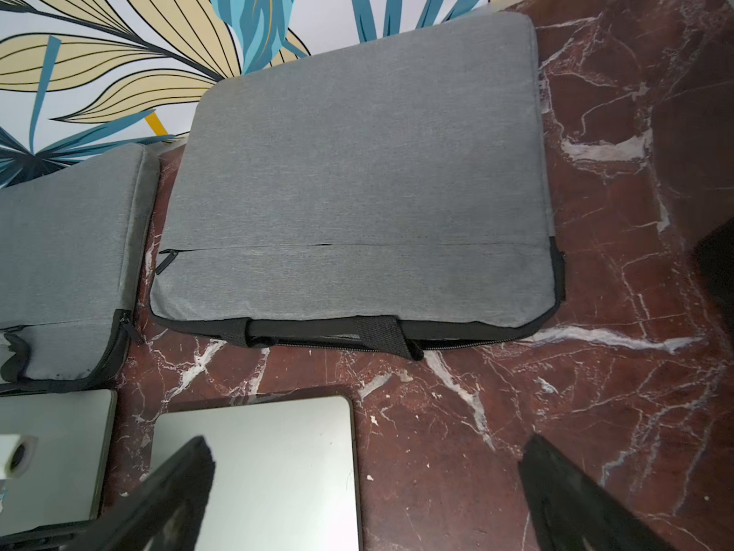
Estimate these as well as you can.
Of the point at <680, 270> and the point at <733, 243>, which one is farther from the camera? point at <680, 270>
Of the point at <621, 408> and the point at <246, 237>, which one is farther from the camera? point at <246, 237>
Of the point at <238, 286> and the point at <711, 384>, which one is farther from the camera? point at <238, 286>
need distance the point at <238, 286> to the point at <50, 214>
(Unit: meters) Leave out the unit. 0.379
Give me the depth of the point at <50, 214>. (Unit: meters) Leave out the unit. 0.453
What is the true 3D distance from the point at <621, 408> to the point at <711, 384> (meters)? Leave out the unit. 0.055
